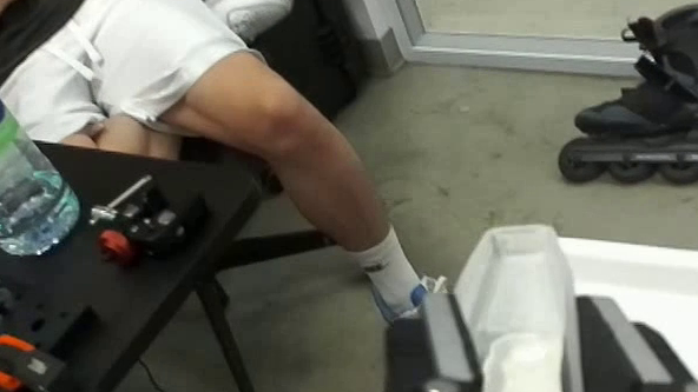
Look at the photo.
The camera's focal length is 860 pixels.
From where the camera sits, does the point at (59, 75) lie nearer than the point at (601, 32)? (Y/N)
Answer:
Y.
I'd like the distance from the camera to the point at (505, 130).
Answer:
203cm.
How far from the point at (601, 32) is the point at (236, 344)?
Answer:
113cm.
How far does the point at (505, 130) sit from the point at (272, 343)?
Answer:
74cm.
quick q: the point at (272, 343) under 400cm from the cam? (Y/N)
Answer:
Y.
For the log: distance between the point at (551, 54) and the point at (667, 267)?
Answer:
162cm.
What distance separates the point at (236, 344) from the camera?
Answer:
178cm.
